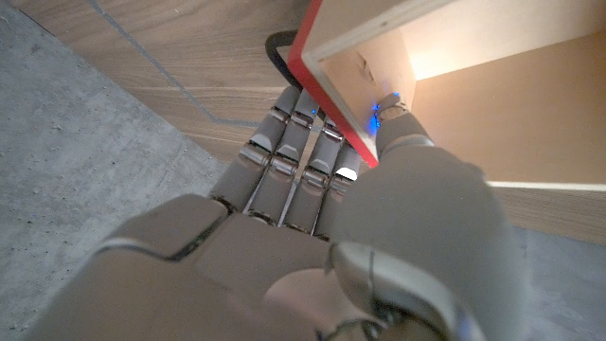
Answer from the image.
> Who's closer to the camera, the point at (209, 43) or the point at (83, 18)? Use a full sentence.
Between the point at (209, 43) and the point at (83, 18), the one closer to the camera is the point at (209, 43).
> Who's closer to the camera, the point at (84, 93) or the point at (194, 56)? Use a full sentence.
Between the point at (84, 93) and the point at (194, 56), the one closer to the camera is the point at (194, 56).
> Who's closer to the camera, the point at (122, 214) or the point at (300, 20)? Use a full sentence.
Between the point at (122, 214) and the point at (300, 20), the one closer to the camera is the point at (300, 20).
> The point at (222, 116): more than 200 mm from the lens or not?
yes
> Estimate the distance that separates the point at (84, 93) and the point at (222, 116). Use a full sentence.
Taking depth into account, the point at (84, 93) and the point at (222, 116) are 294 mm apart.
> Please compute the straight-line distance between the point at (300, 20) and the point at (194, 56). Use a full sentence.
The segment joining the point at (300, 20) and the point at (194, 56) has a length of 189 mm.
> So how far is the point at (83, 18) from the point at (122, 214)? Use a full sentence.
The real-world distance between the point at (83, 18) and the point at (122, 214) is approximately 403 mm.
